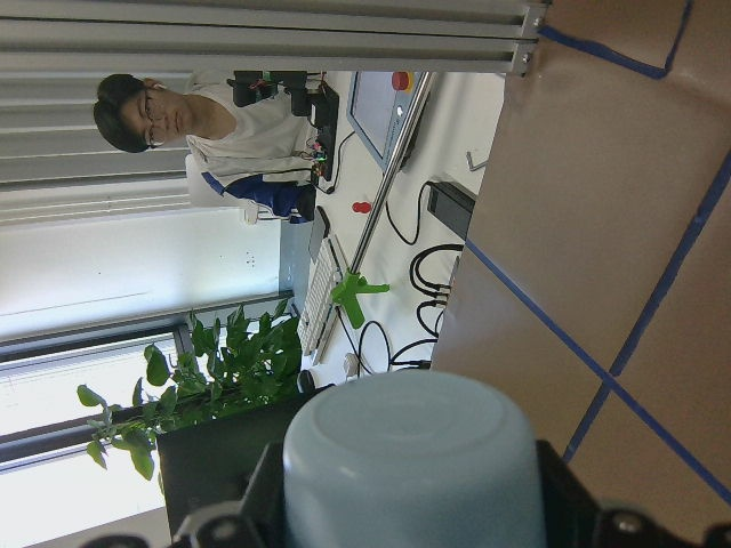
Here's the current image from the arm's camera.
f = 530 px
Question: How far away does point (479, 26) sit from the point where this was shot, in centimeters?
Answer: 45.2

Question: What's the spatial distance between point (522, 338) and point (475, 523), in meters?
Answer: 0.498

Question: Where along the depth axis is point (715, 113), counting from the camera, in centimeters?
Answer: 35.9

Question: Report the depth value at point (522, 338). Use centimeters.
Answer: 57.7

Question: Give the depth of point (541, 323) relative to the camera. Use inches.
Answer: 21.5

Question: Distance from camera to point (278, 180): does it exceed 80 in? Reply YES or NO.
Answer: NO

